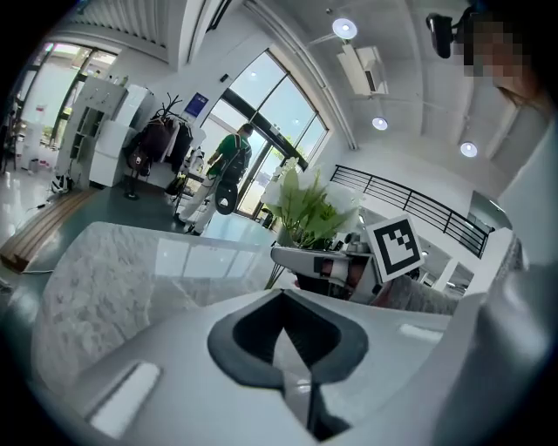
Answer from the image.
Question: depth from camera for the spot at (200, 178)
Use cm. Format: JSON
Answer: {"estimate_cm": 197.1}

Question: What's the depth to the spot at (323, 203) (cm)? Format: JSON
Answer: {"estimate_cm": 16.0}

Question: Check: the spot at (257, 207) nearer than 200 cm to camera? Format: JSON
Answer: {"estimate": false}

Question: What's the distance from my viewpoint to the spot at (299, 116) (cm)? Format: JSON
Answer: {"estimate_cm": 344.4}

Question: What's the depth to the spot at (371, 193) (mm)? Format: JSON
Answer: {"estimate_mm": 4052}

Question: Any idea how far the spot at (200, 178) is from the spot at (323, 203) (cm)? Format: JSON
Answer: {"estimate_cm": 241.7}

